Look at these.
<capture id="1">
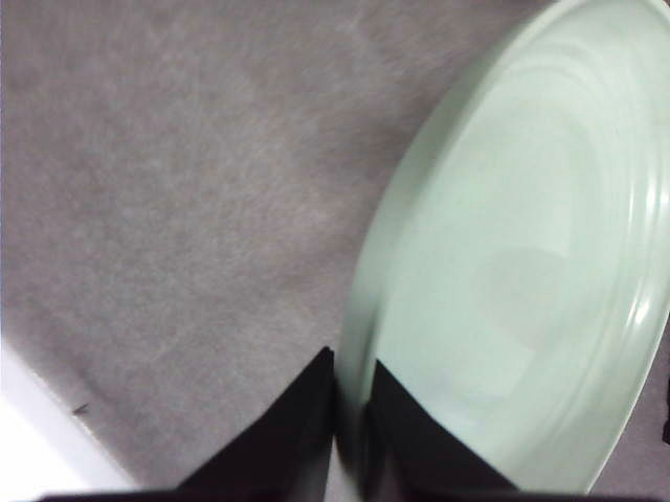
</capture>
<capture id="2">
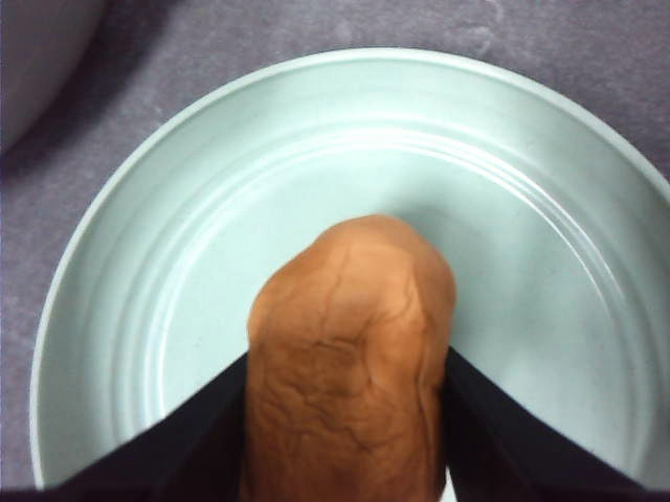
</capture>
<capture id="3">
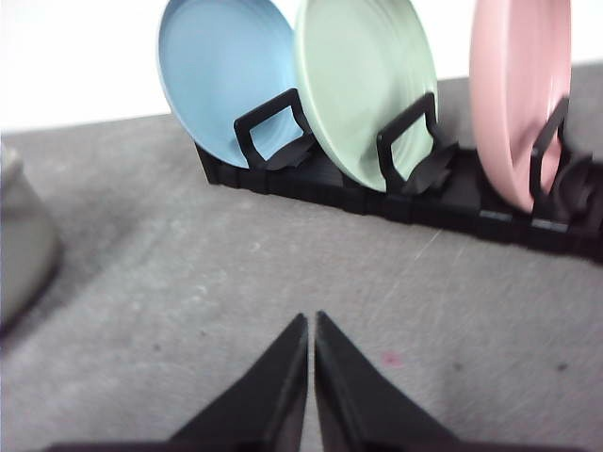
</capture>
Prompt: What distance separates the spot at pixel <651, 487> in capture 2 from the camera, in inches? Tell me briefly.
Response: Around 5.2 inches.

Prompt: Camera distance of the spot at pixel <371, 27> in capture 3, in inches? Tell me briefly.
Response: That's 15.5 inches.

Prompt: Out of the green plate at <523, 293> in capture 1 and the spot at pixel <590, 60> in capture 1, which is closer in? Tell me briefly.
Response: Should be the spot at pixel <590, 60> in capture 1.

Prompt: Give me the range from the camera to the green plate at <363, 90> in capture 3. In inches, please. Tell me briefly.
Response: About 15.2 inches.

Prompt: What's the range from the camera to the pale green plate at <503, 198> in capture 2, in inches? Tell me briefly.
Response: About 5.8 inches.

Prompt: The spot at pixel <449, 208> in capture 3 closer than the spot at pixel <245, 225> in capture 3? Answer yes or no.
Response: yes

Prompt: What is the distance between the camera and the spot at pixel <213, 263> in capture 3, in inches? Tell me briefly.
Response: Approximately 14.4 inches.

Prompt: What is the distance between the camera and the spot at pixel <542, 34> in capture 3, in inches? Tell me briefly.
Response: Around 13.9 inches.

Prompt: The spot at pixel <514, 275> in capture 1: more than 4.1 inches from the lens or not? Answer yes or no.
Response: yes

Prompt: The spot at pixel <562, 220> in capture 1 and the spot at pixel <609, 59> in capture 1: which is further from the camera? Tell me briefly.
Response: That would be the spot at pixel <562, 220> in capture 1.

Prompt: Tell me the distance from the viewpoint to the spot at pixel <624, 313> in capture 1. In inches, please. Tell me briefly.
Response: The depth is 8.7 inches.

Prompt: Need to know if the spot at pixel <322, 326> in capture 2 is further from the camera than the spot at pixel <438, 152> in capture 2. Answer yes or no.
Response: no

